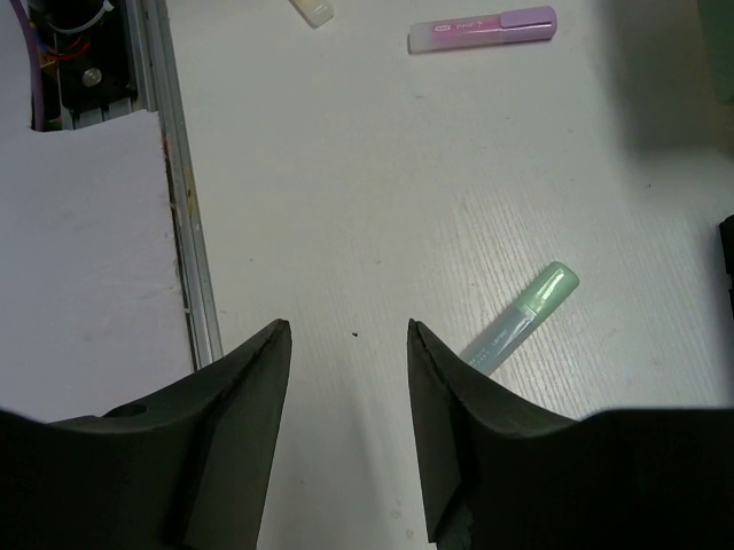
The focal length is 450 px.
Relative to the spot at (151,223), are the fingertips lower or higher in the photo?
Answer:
Lower
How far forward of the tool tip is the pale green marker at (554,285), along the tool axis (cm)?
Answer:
11.1 centimetres
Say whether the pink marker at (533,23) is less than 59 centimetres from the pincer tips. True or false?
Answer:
True
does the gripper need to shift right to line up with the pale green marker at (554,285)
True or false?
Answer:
True
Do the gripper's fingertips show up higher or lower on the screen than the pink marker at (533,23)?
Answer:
Lower
